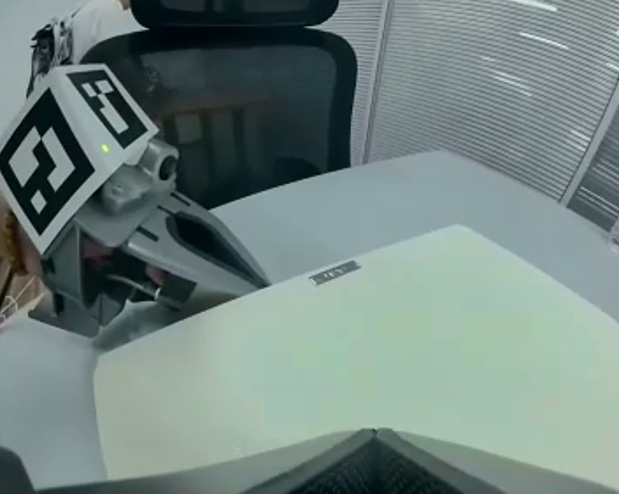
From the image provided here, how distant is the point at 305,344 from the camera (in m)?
0.15

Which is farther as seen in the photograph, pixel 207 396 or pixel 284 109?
pixel 284 109

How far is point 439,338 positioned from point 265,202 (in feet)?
1.06

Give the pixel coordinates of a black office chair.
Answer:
(237,56)

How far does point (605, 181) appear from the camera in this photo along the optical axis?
24.13 inches

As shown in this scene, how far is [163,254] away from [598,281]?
21.13 inches

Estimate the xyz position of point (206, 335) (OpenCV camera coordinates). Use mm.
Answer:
(-67, 53, 164)

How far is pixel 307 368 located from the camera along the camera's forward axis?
0.14 metres

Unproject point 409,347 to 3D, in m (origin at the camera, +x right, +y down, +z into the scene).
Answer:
(0.056, 0.057, 0.136)

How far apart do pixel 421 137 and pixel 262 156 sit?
3.211ft

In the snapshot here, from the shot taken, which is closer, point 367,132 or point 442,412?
point 442,412

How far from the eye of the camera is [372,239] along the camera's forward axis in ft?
1.07

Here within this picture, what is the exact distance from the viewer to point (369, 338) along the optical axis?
0.14 metres

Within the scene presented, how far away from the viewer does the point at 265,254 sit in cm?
30.2

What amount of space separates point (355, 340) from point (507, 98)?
1197 millimetres

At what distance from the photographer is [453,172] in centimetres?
55.7

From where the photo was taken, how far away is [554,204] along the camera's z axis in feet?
1.61
